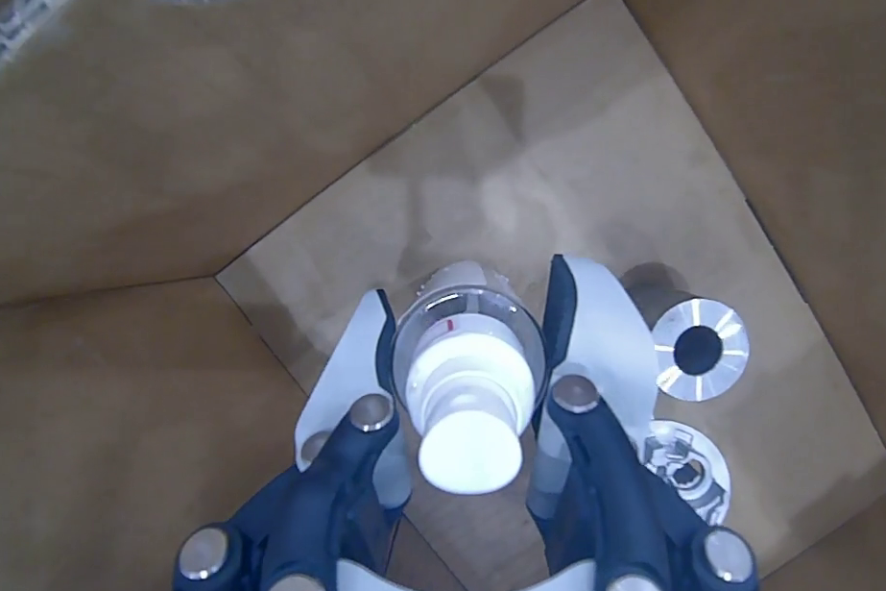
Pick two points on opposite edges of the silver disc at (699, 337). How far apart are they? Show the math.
Physical size ≈ 3.7 cm
Edge pixels: (696, 298), (706, 399)
Size in pixels = sqrt((706 - 696)^2 + (399 - 298)^2) = 101 px
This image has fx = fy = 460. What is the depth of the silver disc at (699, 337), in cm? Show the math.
Depth = focal length * physical size / size in pixels = 460 * 3.7 / 101 = 16.9 cm
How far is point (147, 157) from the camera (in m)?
0.10
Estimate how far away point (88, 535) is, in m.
0.10
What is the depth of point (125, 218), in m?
0.12
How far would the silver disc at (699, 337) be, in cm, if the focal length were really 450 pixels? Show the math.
Depth = focal length * physical size / size in pixels = 450 * 3.7 / 101 = 16.5 cm
